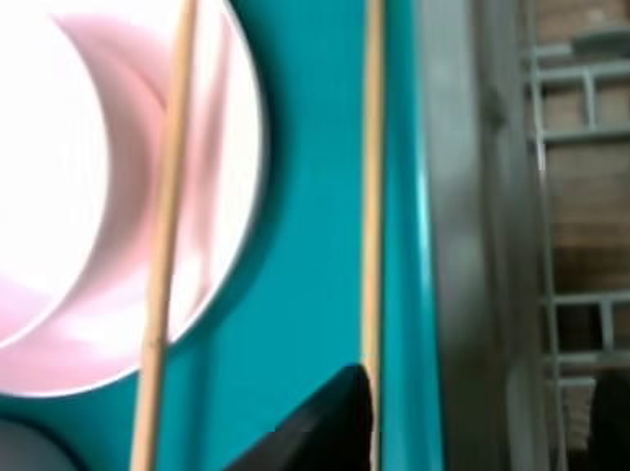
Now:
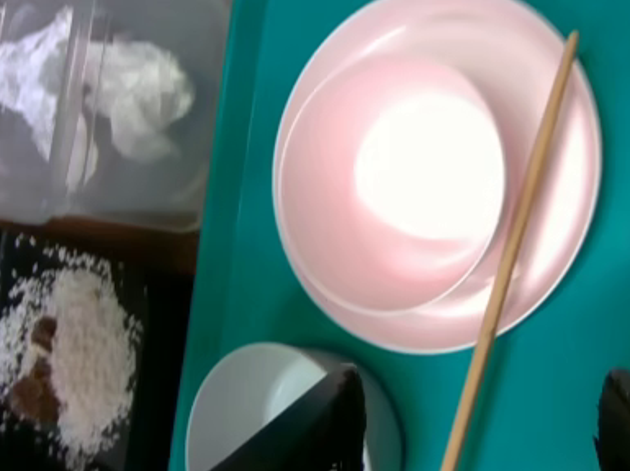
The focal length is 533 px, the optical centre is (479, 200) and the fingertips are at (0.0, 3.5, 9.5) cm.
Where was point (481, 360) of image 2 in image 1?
[152, 381]
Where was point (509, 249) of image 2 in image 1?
[162, 229]
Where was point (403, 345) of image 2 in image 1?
[54, 387]
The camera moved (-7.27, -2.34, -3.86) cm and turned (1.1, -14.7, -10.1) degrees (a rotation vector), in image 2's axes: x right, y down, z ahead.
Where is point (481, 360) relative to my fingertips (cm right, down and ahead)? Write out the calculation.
Same point in image 1: (152, 381)
Lens distortion: small
Corrected for the turn = (152, 381) rotated by (-1.1, 14.7, 10.1) degrees = (293, 328)
Parallax in x = 293 - 481 = -188 px
Pixels from centre = 293 - 479 = -186 px
Depth = (focal length * move right - pixels from centre * move ahead) / parallax = (533 * (-7.27) - (-186) * (-3.86)) / (-188) = (-3874.91 - 717.96) / (-188) = -4592.87 / (-188) = 24.4 cm
Right of the camera = (x - centre x) * depth / focal length = (481 - 479) * 24.4 / 533 = 0.1 cm
Down from the camera = (y - centre y) * depth / focal length = (360 - 200) * 24.4 / 533 = 7.3 cm
From the fingertips = (right, down, depth) - fingertips = (0.1, 7.3, 24.4) - (0.0, 3.5, 9.5) = (0.1, 3.8, 14.9) cm
Is that point where the fingertips would close? no
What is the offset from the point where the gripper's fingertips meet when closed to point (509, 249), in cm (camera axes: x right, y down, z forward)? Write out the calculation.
Same point in image 1: (162, 229)
Lens distortion: small
Corrected for the turn = (162, 229) rotated by (-1.1, 14.7, 10.1) degrees = (324, 197)
Parallax in x = 324 - 509 = -185 px
Pixels from centre = 324 - 479 = -155 px
Depth = (focal length * move right - pixels from centre * move ahead) / parallax = (533 * (-7.27) - (-155) * (-3.86)) / (-185) = (-3874.91 - 598.3) / (-185) = -4473.21 / (-185) = 24.2 cm
Right of the camera = (x - centre x) * depth / focal length = (509 - 479) * 24.2 / 533 = 1.4 cm
Down from the camera = (y - centre y) * depth / focal length = (249 - 200) * 24.2 / 533 = 2.2 cm
From the fingertips = (right, down, depth) - fingertips = (1.4, 2.2, 24.2) - (0.0, 3.5, 9.5) = (1.4, -1.3, 14.7) cm
Is that point where the fingertips would close? no
